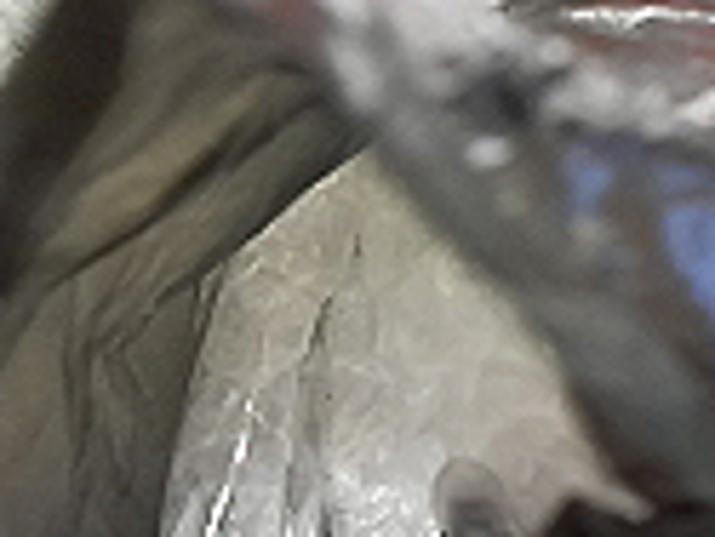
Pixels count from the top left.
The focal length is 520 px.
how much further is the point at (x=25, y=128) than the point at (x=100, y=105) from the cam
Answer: The point at (x=25, y=128) is farther by 2.4 cm.
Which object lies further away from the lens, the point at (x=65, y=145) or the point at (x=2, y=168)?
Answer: It's the point at (x=2, y=168).
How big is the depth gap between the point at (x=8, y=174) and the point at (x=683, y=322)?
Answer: The point at (x=8, y=174) sits 6.5 cm further back.
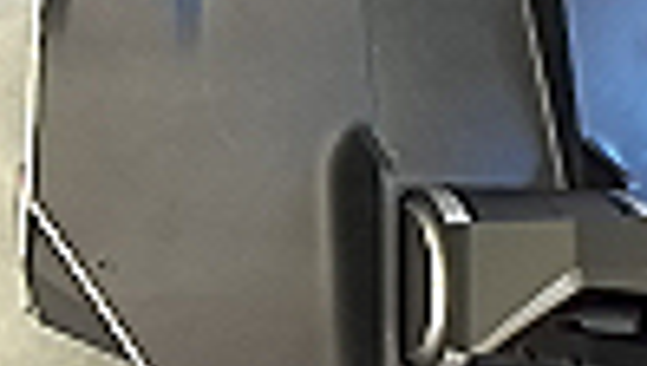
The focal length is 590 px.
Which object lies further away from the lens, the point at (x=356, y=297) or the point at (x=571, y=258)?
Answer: It's the point at (x=356, y=297).
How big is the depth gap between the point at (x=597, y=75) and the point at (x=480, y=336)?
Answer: The point at (x=597, y=75) sits 19.6 cm further back.
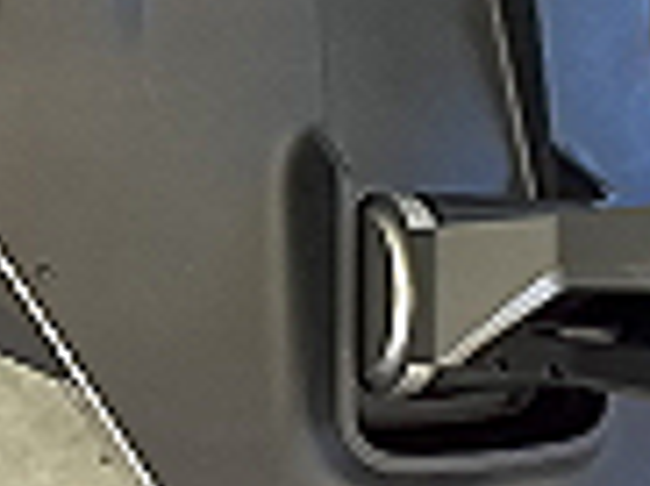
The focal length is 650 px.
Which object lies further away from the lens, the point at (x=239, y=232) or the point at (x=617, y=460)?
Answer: It's the point at (x=617, y=460).
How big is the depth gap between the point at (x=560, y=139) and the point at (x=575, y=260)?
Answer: The point at (x=560, y=139) sits 24.7 cm further back.
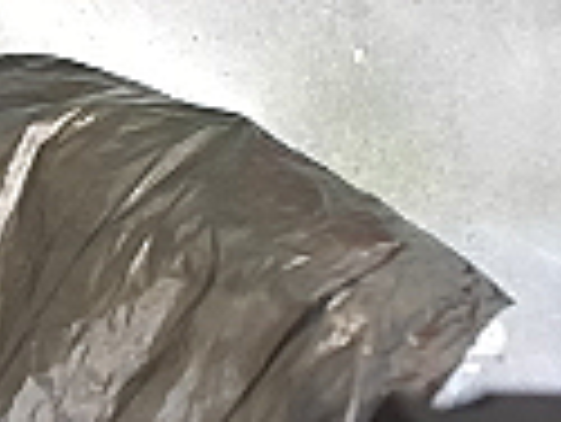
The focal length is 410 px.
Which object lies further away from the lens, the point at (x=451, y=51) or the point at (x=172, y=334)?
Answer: It's the point at (x=451, y=51).
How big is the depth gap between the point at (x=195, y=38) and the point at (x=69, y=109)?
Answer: The point at (x=195, y=38) sits 37.1 cm further back.
